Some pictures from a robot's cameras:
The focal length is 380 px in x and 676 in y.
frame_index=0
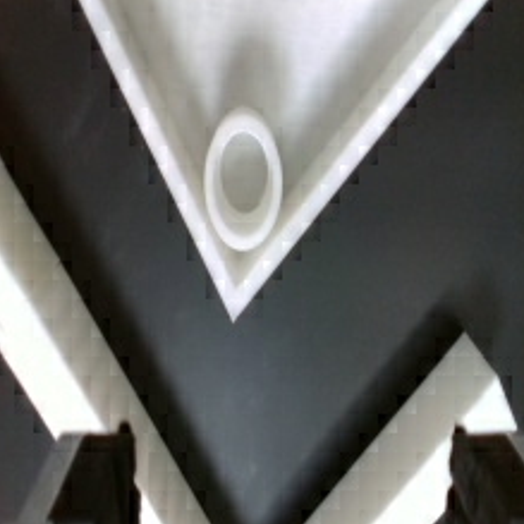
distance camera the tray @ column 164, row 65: roughly 17.1 cm
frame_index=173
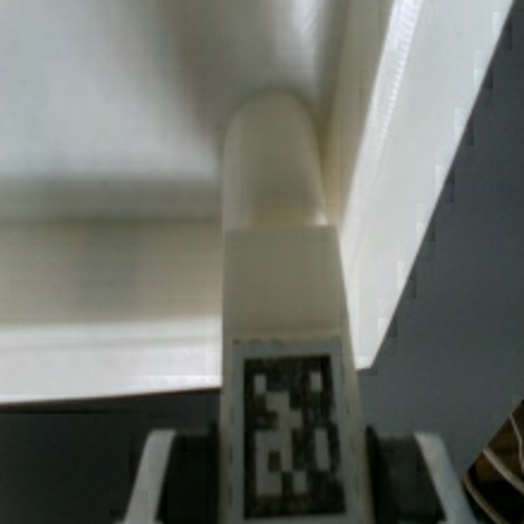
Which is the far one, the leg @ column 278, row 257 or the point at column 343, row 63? the point at column 343, row 63
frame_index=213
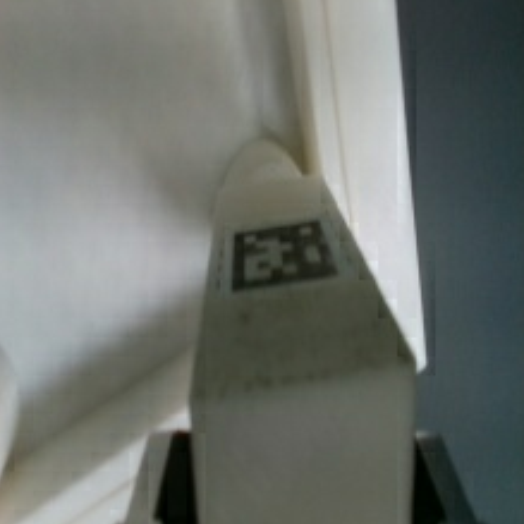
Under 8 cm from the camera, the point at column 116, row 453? no
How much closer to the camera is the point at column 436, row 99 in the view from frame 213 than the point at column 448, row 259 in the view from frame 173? 2.7 cm
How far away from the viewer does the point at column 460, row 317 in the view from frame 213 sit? roughly 16.9 cm
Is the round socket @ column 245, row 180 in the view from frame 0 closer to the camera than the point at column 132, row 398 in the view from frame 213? no
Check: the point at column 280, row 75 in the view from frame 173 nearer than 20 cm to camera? yes
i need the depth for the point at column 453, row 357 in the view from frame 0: roughly 19.8 cm
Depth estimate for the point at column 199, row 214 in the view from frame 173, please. roughly 14.3 cm
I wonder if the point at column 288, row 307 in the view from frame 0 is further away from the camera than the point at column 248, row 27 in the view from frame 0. yes
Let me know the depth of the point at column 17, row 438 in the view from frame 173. roughly 21.8 cm
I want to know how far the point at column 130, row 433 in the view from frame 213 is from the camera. roughly 12.9 cm
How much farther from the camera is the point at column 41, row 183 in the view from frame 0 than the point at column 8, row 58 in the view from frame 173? 7.4 cm
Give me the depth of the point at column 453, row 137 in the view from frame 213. roughly 15.2 cm
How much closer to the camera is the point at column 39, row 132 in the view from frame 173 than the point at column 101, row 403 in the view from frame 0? 5.5 cm
